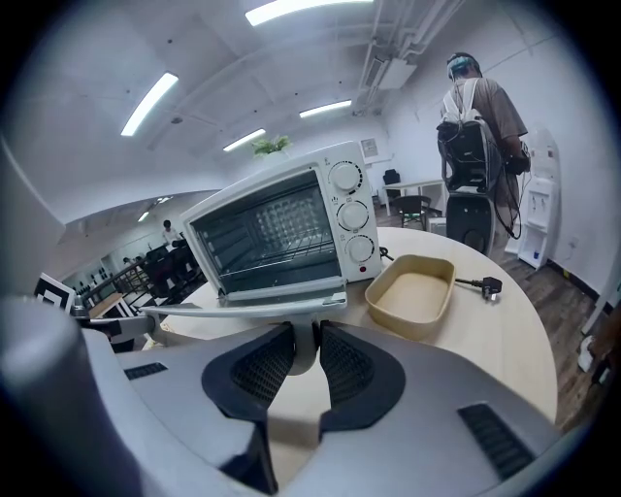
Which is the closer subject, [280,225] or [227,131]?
[280,225]

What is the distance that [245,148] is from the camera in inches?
154.33

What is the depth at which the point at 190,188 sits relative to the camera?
313.3cm

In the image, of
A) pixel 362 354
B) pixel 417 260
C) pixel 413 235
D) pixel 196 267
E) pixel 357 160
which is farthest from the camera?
pixel 196 267

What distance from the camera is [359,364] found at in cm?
6.2

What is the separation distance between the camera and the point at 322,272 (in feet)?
1.106

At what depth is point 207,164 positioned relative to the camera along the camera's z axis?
3.645m

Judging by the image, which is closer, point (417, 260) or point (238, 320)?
point (417, 260)

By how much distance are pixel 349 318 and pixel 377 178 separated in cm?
497.2

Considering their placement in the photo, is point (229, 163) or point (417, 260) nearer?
point (417, 260)

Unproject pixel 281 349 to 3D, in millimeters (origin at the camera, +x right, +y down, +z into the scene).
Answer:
(-17, 67, 87)

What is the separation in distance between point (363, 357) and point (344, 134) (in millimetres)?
5073

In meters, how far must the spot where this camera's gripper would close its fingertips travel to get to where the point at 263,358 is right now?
0.041

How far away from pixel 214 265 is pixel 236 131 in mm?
4535

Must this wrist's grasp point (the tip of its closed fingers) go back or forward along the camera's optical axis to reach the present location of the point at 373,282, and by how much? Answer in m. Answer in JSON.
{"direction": "forward", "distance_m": 0.127}

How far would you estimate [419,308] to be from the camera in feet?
0.638

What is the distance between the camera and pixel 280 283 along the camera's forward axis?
34.6cm

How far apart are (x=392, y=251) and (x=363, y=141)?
4.822 metres

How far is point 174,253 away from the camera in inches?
71.56

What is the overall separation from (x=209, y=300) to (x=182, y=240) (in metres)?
2.468

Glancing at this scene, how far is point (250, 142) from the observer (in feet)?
12.200

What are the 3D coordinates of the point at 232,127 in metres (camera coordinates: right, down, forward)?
(-1.906, -3.132, 2.869)

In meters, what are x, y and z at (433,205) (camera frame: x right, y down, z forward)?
(2.712, -0.968, 2.524)

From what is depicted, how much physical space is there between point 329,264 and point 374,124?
5.218 metres

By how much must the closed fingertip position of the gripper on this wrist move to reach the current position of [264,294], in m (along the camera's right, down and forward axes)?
(-0.094, 0.051, 0.225)

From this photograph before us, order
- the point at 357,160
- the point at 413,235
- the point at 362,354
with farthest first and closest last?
the point at 413,235
the point at 357,160
the point at 362,354

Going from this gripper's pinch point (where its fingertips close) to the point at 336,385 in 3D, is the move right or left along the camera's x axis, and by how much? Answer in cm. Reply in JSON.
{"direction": "right", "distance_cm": 2.6}
